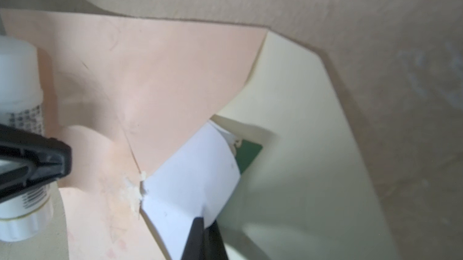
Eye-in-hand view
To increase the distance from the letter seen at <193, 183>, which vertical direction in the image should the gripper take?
down

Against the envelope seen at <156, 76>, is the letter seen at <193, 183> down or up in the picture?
down

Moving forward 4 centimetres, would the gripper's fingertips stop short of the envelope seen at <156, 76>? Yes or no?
no

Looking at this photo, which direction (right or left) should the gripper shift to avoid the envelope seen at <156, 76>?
right

